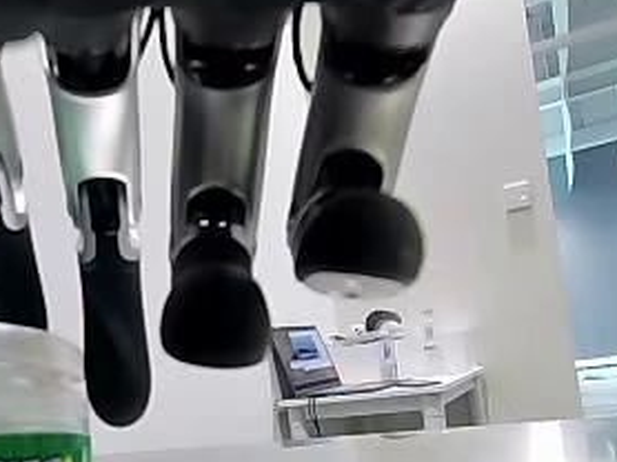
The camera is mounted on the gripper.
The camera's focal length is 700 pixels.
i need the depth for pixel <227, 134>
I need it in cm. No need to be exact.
13 centimetres
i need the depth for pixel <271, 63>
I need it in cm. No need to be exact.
13 centimetres
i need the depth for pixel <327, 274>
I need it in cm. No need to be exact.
11 centimetres
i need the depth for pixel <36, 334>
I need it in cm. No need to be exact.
11 centimetres
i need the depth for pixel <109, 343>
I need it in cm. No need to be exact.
14 centimetres
